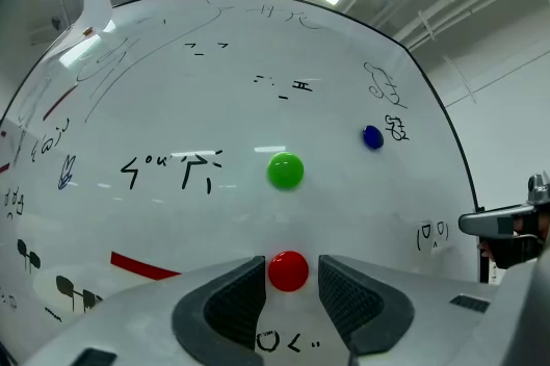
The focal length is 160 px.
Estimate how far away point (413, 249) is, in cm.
14.8
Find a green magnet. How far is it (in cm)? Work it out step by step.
Position in the image: (285, 172)
Edge pixels: (266, 171), (304, 171)
Apparent span = 304 - 266 = 38 px
Real span ~ 3.1 cm
Depth = focal length * real span / apparent span = 160 * 3.1 / 38 = 13.1 cm
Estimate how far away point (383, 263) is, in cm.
13.3
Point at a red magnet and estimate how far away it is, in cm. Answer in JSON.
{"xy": [290, 271], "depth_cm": 10.7}
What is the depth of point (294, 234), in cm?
12.0
